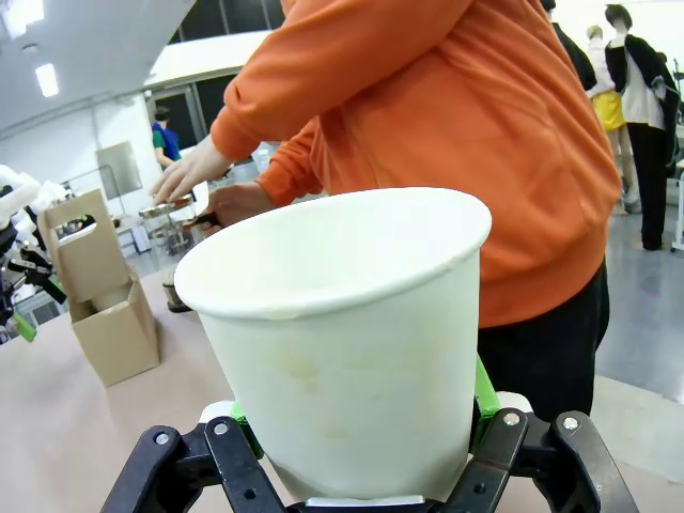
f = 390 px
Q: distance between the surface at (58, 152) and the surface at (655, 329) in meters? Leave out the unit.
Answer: 7.09
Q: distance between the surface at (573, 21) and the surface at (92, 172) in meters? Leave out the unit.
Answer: 6.73
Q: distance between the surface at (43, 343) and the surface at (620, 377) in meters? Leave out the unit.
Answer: 1.91
